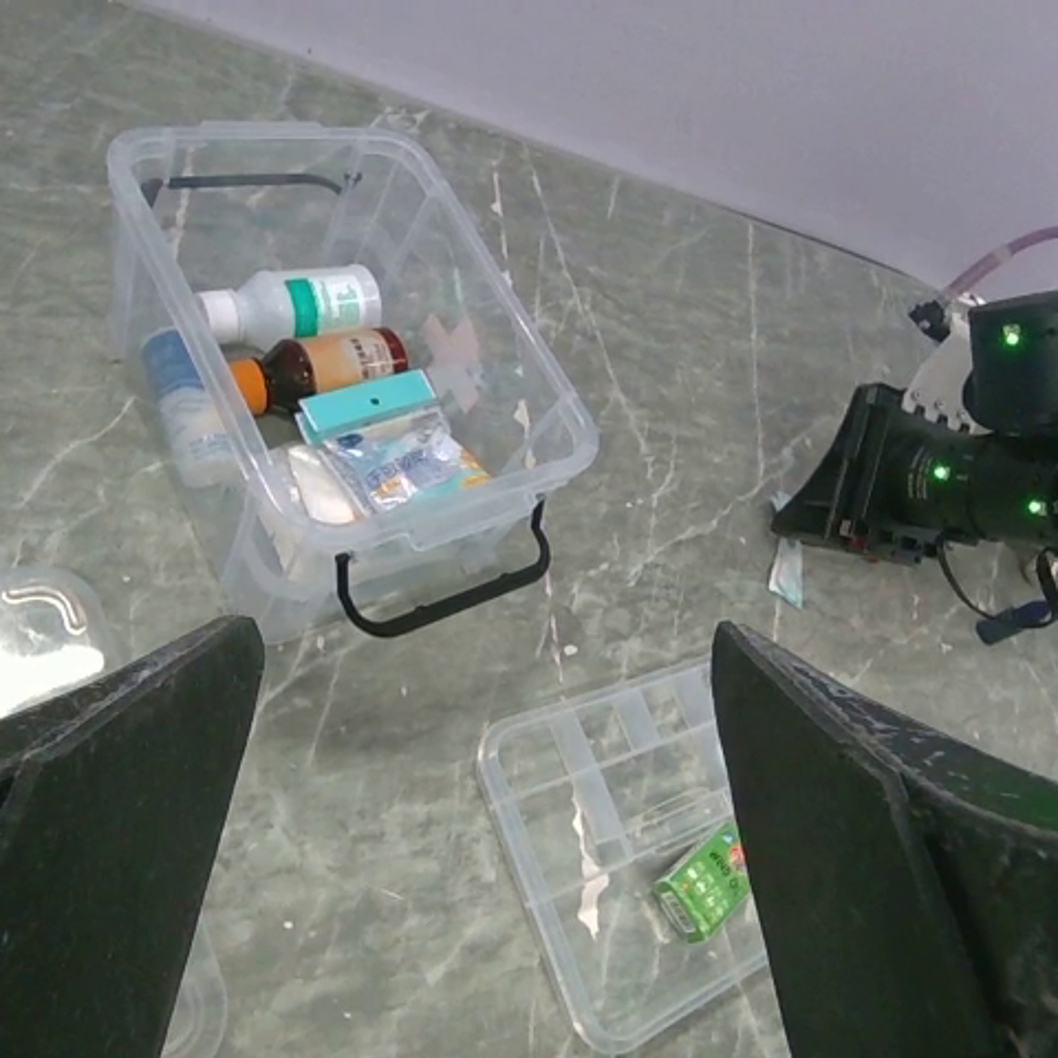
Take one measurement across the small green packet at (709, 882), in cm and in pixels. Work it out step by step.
Actual span ≈ 3.7 cm
Opposite edges: (684, 855), (735, 910)
Span in pixels = √((735 - 684)² + (910 - 855)²) = 75 px
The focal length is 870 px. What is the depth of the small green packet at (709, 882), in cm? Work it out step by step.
Distance from the camera = focal length × actual span / span in pixels = 870 × 3.7 / 75 = 42.9 cm
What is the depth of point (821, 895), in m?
0.10
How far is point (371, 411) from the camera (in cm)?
46.4
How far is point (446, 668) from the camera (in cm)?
45.7
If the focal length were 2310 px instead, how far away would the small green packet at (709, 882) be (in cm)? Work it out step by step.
Distance from the camera = focal length × actual span / span in pixels = 2310 × 3.7 / 75 = 114.0 cm
